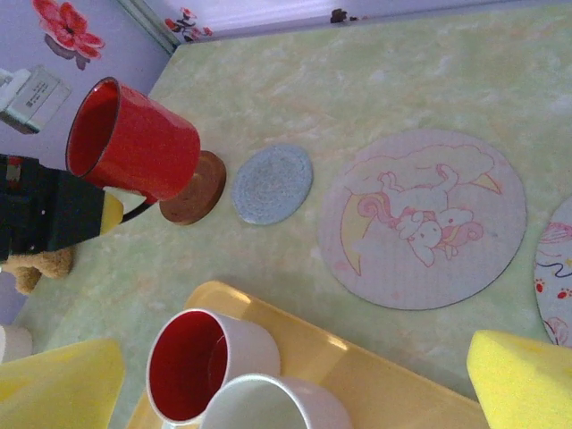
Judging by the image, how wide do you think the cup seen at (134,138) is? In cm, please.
~11 cm.
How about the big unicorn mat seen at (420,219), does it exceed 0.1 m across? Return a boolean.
True
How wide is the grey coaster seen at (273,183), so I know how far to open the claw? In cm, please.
~11 cm.
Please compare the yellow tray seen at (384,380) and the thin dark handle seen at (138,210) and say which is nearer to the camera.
The yellow tray.
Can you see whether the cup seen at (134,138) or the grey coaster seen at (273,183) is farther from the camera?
The grey coaster.
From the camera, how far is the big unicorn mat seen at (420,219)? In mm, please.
~310 mm.
